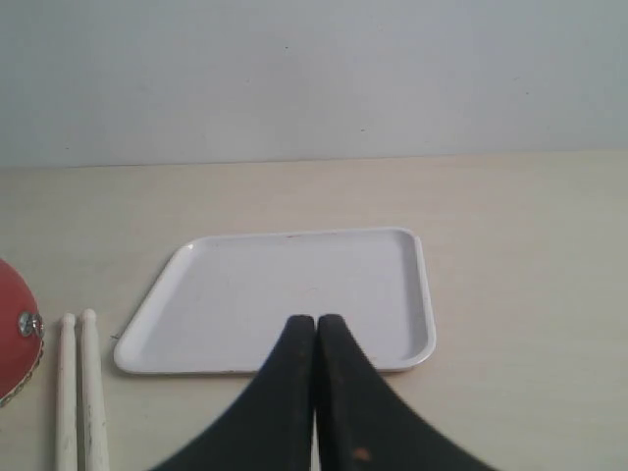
Input: Compared with the jaws, is the tray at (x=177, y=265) on the left or the right?
Output: left
Input: Should the arm shift up or down, in the image from its camera, to be aimed at the drumsticks?
Output: down
Input: Forward gap along the tool axis between gripper tips and the drumsticks? Measure in cm. Just the number.
Output: 20.7
Input: What's the approach distance from the fingertips to the tray? Measure in cm. Just the number.
Output: 36.0
Input: How far is the drumsticks laterally from where the fingertips are? Measure in cm.
Output: left: 16.8
